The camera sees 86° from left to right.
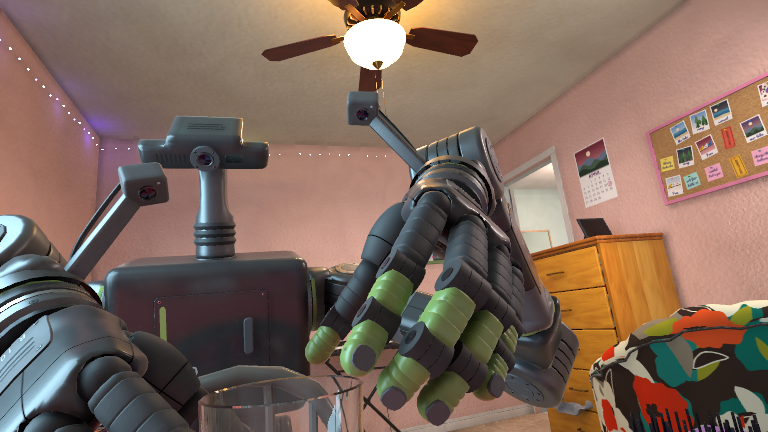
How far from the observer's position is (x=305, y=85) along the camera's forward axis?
2683mm

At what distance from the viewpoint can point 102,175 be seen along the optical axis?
9.915 feet

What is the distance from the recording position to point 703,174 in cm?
219.6

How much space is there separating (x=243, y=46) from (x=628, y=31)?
7.380 ft

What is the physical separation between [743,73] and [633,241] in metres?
0.960

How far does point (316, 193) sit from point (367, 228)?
0.523 metres

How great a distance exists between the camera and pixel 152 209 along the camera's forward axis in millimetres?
3067

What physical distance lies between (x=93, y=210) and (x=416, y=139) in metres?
2.548

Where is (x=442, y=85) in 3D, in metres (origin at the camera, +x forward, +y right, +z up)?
(2.860, 0.404, 0.901)

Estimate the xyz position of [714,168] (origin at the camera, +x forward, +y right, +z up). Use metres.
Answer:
(2.143, 1.709, 0.246)

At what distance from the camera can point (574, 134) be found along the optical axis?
3.052 metres

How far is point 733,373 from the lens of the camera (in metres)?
1.092

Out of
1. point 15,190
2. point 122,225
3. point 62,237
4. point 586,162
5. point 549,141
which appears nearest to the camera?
point 122,225

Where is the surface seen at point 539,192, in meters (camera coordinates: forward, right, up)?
(5.803, 2.178, 0.329)

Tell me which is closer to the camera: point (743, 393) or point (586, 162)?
point (743, 393)

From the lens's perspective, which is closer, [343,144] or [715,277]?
[715,277]

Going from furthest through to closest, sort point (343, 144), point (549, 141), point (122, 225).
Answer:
point (343, 144)
point (549, 141)
point (122, 225)

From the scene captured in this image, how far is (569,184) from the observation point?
122.45 inches

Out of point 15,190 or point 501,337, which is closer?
point 501,337

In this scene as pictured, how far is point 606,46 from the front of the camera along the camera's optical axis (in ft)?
8.569

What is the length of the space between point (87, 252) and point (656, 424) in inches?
15.19

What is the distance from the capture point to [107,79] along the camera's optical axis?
2408 mm

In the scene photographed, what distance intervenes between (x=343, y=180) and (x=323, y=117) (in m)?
0.646
